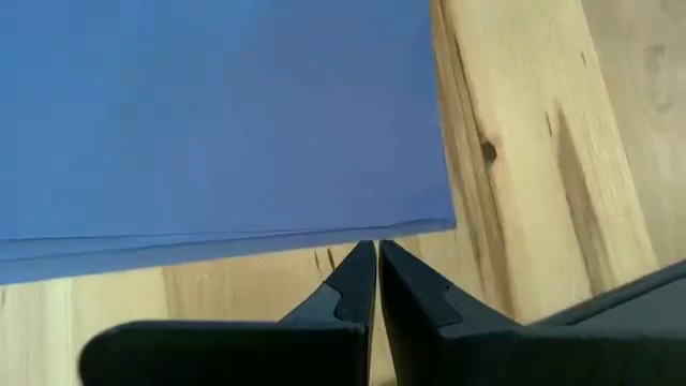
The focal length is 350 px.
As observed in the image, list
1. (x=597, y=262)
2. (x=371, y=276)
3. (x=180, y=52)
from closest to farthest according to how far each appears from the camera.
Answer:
1. (x=371, y=276)
2. (x=597, y=262)
3. (x=180, y=52)

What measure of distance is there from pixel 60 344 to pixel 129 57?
0.370 feet

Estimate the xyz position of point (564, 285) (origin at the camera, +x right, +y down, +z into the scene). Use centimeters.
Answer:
(7.4, 3.0, 11.6)

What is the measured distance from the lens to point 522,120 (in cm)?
12.5

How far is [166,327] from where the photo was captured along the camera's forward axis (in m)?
0.035

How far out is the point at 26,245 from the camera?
13.2 centimetres

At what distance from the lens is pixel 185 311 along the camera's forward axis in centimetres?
12.4

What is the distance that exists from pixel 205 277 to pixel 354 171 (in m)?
0.066

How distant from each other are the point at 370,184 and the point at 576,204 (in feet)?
0.235

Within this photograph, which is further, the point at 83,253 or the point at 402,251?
the point at 83,253

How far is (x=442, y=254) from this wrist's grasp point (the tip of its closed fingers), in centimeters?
2.6

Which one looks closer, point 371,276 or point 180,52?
point 371,276

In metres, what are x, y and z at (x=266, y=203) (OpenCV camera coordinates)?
(-0.029, 0.002, 0.127)

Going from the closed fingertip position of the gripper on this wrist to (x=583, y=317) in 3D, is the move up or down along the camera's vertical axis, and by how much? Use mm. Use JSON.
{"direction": "down", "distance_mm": 21}

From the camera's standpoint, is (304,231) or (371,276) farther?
(304,231)

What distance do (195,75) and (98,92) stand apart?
0.134 ft

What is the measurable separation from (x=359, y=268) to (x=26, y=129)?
150 mm

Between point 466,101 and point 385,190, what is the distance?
45 millimetres

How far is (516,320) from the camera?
0.380ft

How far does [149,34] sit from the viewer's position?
141 mm

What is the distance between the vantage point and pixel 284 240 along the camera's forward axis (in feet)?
0.409

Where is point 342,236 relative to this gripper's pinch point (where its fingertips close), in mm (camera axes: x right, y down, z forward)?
(-11, -5, 14)

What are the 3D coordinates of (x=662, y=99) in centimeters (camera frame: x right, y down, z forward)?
(11.2, -3.5, 12.2)

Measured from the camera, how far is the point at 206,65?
13.7 cm

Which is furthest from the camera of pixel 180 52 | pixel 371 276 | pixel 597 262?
pixel 180 52

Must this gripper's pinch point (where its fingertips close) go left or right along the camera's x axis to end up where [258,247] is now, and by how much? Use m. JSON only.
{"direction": "left", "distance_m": 0.041}

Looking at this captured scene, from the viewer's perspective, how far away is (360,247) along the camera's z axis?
0.098 metres
